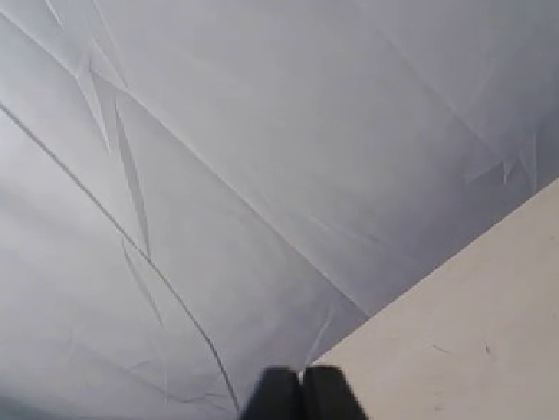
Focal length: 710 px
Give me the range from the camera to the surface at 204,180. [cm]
The camera is 82cm from the surface at 204,180.

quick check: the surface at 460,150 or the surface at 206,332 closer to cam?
The surface at 460,150 is nearer.

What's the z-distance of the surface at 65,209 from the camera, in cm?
Its depth is about 86cm.

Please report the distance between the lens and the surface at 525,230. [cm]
Looks like 62cm.

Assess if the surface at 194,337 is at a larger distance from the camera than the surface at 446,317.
yes

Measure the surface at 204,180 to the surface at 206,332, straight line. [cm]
Estimated: 21cm.

